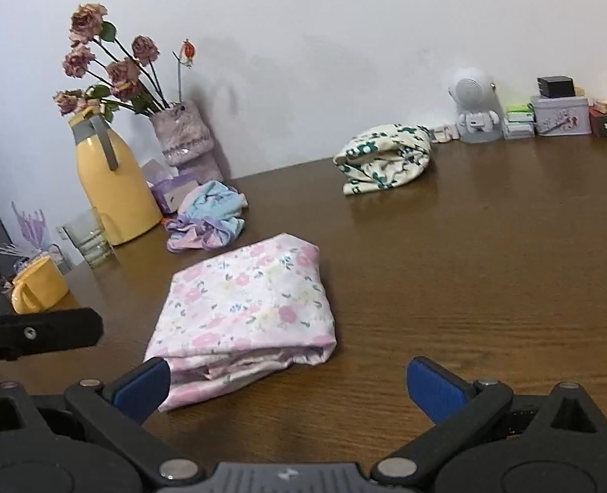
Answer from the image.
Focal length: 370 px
Input: Pixel column 93, row 136 vs pixel column 504, row 397: is the first one farther from the camera?
Output: yes
Input: Let me know the depth of pixel column 516, row 356.
Output: 19.1 cm
Input: camera to pixel column 20, row 247 distance pls
Output: 215.6 cm
Input: Estimate how far from the lens pixel column 48, row 43 is.
Output: 106.8 cm
Input: distance from camera to pixel column 213, row 219?
Output: 55.9 cm
Input: Depth estimate for pixel column 567, row 104, please.
Output: 47.5 cm
